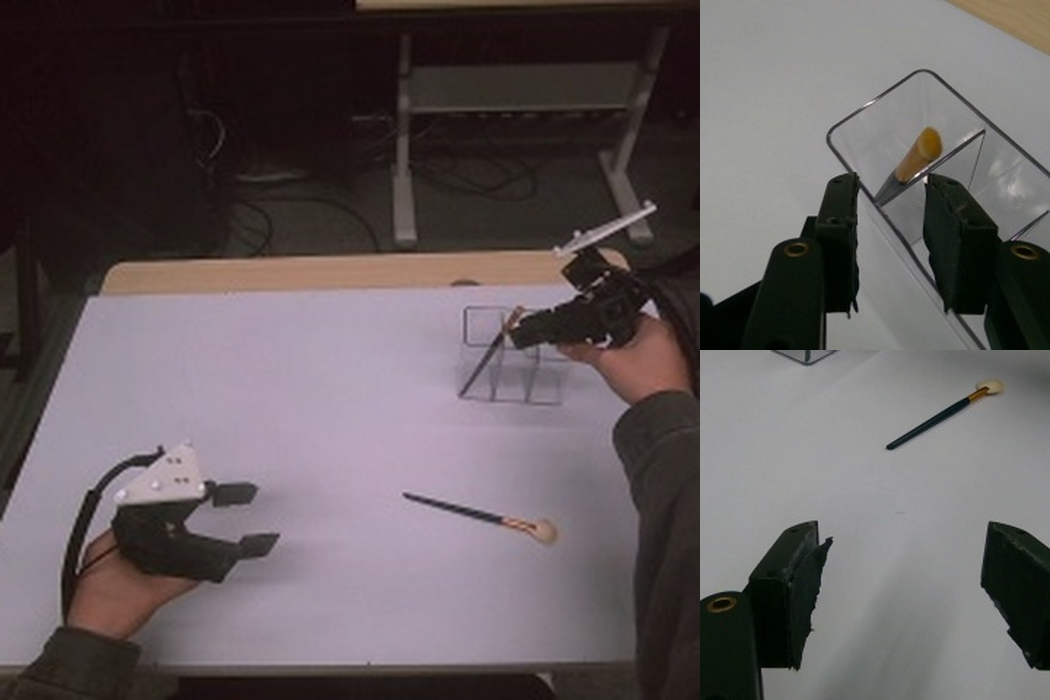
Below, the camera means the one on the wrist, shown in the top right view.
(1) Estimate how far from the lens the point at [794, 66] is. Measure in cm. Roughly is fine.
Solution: The point at [794, 66] sits about 31 cm away.
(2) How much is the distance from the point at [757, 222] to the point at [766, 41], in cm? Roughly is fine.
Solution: I get 21 cm.
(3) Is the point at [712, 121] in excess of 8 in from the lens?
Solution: yes
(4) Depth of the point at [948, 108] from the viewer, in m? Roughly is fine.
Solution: The depth is 0.15 m.
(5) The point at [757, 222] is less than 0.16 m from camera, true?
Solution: no
